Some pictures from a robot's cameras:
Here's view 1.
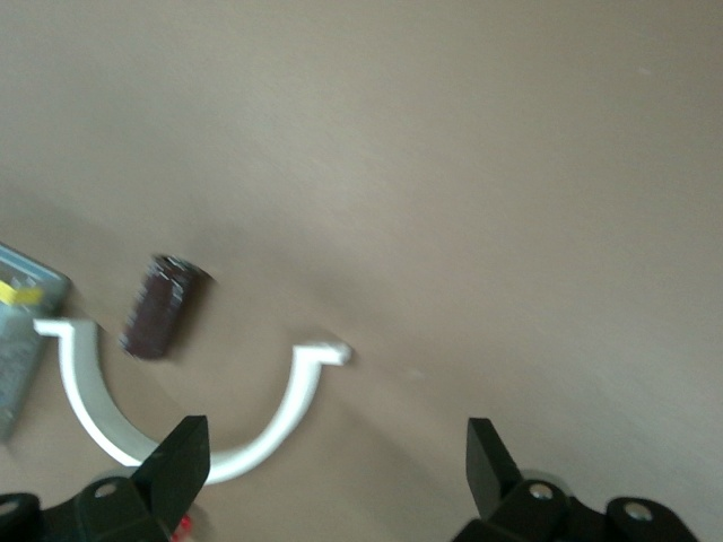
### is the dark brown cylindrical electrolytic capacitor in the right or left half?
Left.

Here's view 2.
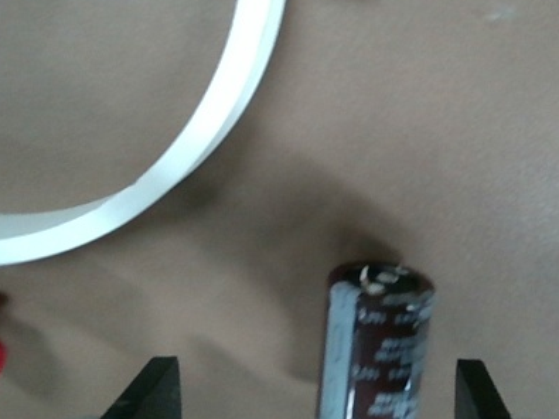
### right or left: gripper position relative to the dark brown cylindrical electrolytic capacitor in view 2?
Left.

